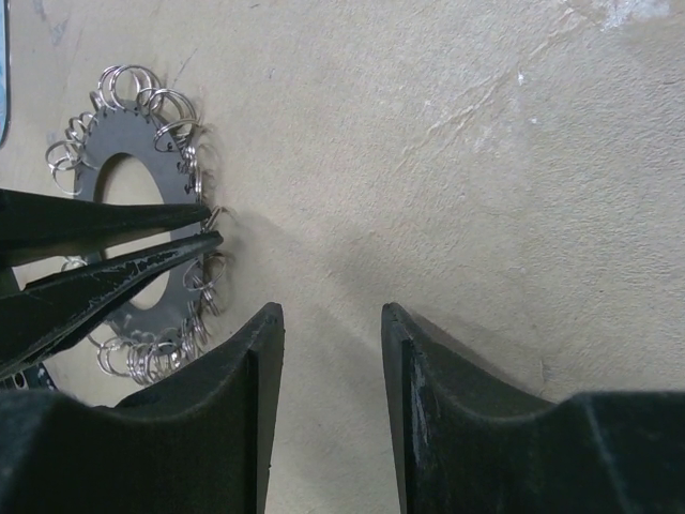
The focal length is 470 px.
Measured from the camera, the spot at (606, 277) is 11.7 centimetres away.
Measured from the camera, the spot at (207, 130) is 21.1 centimetres away.
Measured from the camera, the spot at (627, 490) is 3.0 centimetres away.
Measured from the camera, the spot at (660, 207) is 10.9 centimetres away.
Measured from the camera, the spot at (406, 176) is 15.0 centimetres away.
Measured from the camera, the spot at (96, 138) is 26.7 centimetres away.
